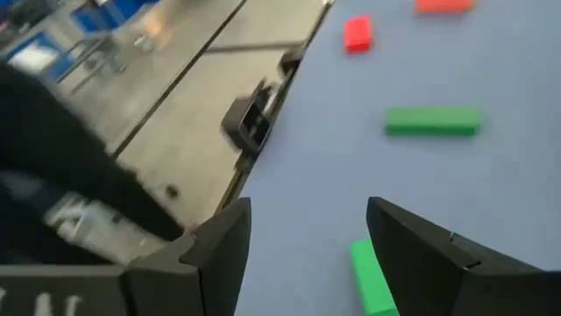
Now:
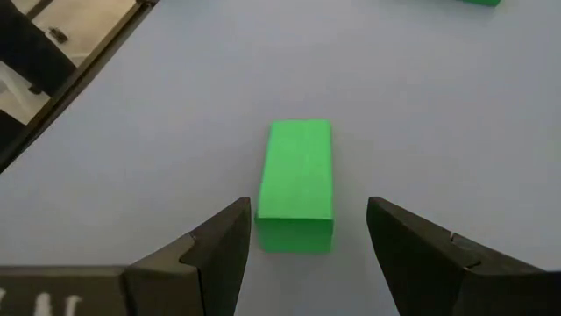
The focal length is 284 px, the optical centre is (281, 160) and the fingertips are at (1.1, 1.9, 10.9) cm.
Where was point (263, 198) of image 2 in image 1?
[365, 300]
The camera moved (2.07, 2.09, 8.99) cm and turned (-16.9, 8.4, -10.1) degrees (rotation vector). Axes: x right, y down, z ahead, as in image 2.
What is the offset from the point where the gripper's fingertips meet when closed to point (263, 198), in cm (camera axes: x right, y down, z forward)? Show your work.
Same point in image 1: (365, 300)
Lens distortion: small
Corrected for the turn = (365, 300) rotated by (16.9, -8.4, 10.1) degrees = (300, 212)
Disparity in x = 300 - 263 = 37 px
Pixels from centre = 300 - 281 = 19 px
Depth = (focal length × move right - pixels from centre × move ahead) / disparity = (284 × 2.07 - 19 × 8.99) / 37 = (587.88 - 170.81) / 37 = 417.07 / 37 = 11.3 cm
Right of the camera = (x - centre x) × depth / focal length = (263 - 281) × 11.3 / 284 = -0.7 cm
Down from the camera = (y - centre y) × depth / focal length = (198 - 160) × 11.3 / 284 = 1.5 cm
Offset = (right, down, depth) - fingertips = (-0.7, 1.5, 11.3) - (1.1, 1.9, 10.9) = (-1.8, -0.4, 0.4) cm
Between the fingers? yes
